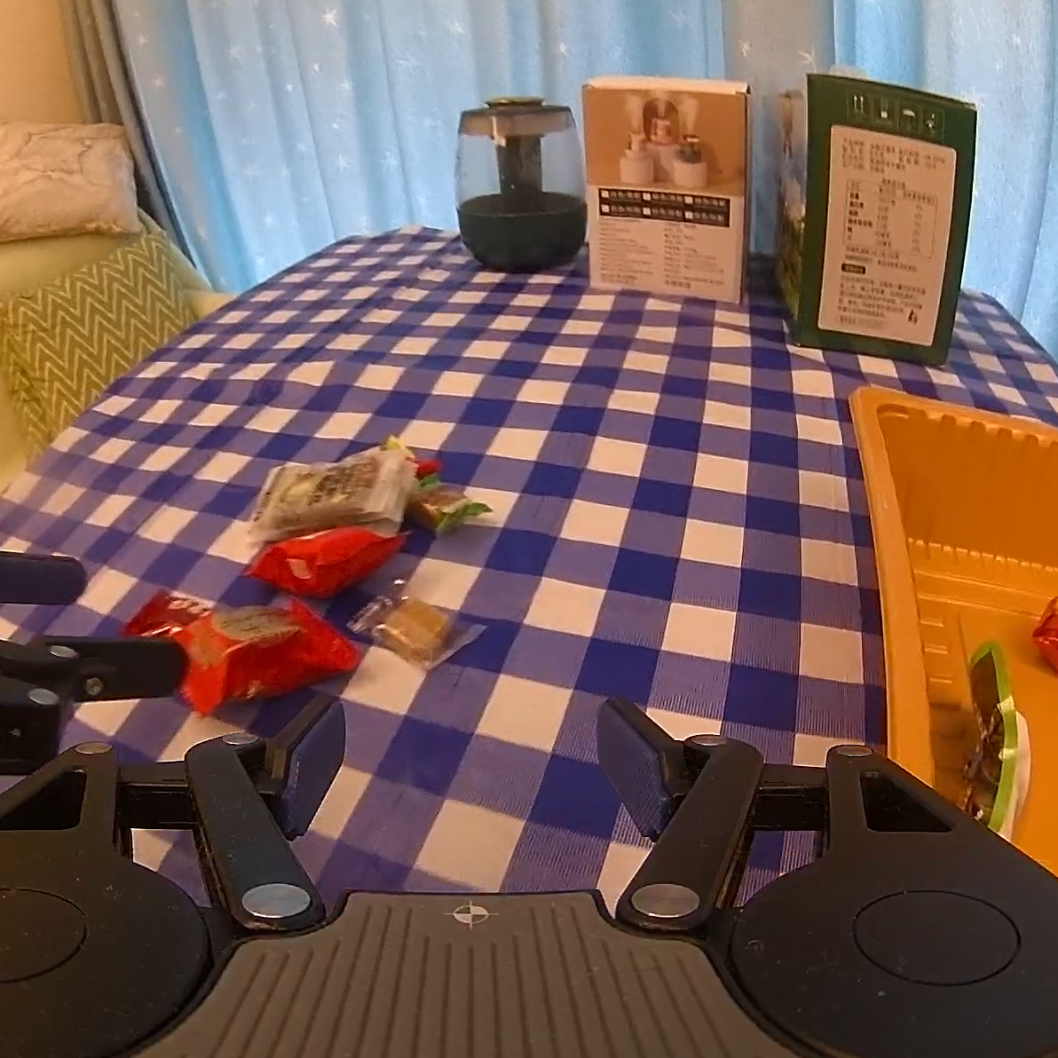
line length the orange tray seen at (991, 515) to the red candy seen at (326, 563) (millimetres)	314
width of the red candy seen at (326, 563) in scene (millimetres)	26
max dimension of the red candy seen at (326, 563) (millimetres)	67
